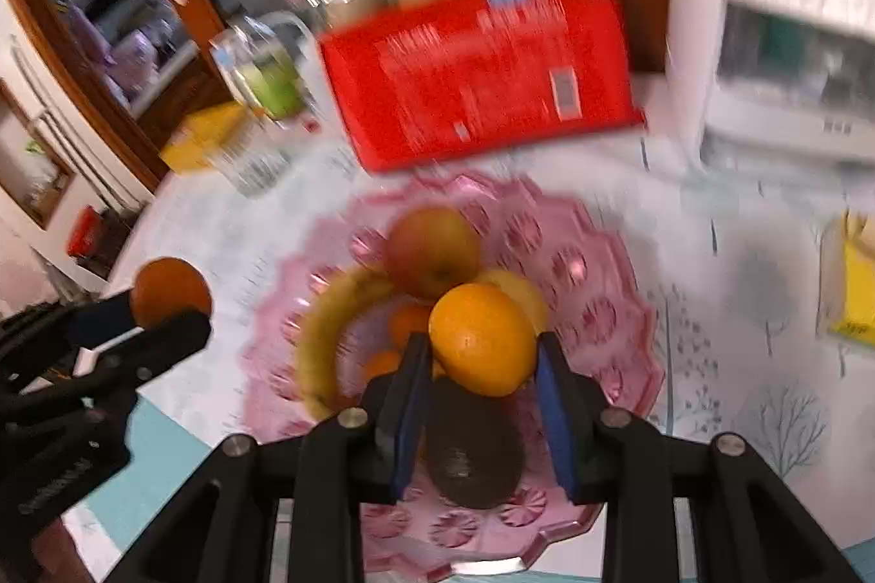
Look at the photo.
In distance from the camera, the banana compared with the bright orange at pixel (481, 336) is farther.
The side of the image the plate at pixel (536, 234) must move toward to reach the banana is the left.
To get to the spot where the plate at pixel (536, 234) is, the bright orange at pixel (481, 336) should go, by the camera's axes, 38 mm to the right, 32 mm up and 168 mm forward.
